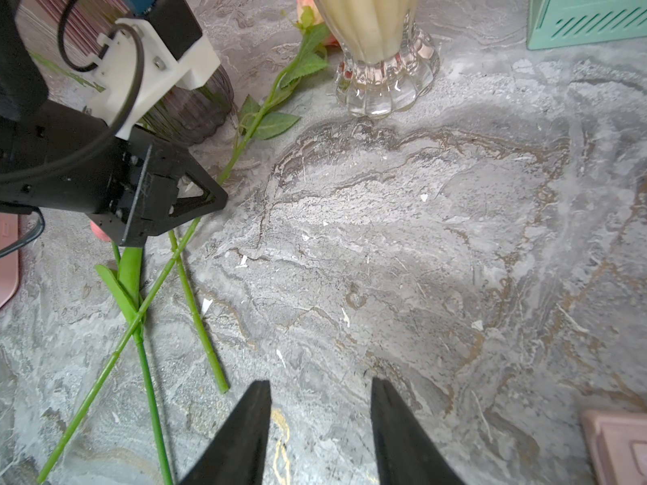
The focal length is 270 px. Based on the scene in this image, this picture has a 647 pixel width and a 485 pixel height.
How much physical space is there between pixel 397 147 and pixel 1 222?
54.7cm

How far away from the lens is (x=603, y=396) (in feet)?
0.445

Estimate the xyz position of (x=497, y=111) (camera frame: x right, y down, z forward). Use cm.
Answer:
(13.0, -9.1, 20.1)

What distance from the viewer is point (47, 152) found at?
0.461 feet

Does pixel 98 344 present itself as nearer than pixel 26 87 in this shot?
No

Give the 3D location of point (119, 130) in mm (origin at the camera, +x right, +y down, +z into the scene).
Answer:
(-121, -62, 160)

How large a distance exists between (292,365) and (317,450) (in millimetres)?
49

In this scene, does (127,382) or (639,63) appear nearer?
(639,63)

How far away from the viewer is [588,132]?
17.6 centimetres

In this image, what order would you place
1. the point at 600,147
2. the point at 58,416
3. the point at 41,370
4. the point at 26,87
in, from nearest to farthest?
the point at 26,87, the point at 600,147, the point at 58,416, the point at 41,370

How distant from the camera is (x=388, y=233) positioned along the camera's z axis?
20.1 cm

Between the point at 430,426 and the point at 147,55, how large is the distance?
0.906 ft

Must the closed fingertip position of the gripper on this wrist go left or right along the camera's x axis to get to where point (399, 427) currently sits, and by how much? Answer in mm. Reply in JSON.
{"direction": "right", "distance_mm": 19}

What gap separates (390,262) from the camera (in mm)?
193

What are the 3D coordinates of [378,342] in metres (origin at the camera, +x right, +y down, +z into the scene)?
(0.036, 0.061, 0.179)

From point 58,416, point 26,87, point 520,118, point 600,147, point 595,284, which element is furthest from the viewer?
point 58,416

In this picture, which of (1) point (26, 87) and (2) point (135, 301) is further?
(2) point (135, 301)

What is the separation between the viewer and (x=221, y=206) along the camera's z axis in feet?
0.822

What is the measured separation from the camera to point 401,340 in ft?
0.575

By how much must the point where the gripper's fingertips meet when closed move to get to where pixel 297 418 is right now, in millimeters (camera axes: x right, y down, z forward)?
(-18, 59, 86)

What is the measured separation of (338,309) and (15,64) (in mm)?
204

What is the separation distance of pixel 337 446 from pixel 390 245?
0.412ft

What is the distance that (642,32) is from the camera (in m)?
0.180

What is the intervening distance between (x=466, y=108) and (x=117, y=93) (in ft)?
0.808

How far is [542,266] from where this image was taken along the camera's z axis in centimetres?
16.1

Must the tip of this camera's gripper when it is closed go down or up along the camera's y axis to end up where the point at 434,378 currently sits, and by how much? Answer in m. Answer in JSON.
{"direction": "down", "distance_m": 0.026}

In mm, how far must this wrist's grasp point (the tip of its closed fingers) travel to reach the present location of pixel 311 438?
104
